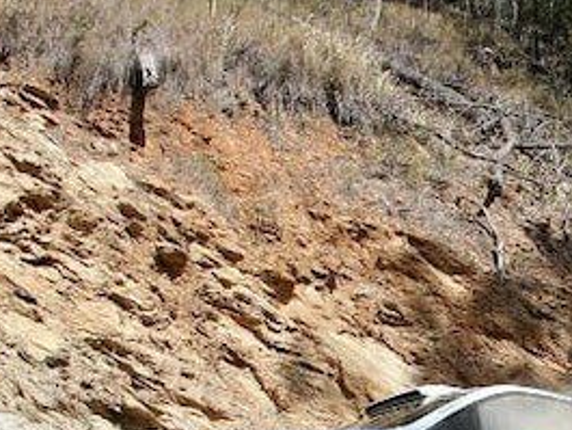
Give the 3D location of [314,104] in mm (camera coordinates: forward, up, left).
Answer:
(12650, 1141, -317)

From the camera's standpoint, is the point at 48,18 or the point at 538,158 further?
the point at 538,158

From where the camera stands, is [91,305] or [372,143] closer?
[91,305]

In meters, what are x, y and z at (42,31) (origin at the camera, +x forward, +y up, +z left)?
(11.10, 1.59, 2.09)

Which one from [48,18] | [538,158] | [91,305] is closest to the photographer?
[91,305]

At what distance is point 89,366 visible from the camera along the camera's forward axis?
8.72m

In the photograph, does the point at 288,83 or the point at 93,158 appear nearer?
the point at 93,158

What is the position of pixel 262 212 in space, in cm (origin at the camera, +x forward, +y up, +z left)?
(1096, 1, 19)

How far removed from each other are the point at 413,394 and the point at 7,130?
4.16 meters

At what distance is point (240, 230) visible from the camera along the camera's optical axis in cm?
1063

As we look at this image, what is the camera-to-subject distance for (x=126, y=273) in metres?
9.63

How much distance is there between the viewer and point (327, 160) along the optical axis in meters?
12.0

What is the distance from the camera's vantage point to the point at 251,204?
432 inches

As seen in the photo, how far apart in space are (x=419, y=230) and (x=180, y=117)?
249cm

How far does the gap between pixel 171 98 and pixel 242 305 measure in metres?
2.33

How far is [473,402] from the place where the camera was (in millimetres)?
7018

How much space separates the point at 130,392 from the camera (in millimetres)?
8829

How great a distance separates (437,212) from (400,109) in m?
2.05

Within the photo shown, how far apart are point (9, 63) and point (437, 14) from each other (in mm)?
19345

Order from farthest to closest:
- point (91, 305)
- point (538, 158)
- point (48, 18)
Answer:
point (538, 158), point (48, 18), point (91, 305)

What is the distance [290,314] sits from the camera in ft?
34.1

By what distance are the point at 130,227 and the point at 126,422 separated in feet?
6.18

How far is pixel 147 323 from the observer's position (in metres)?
9.47
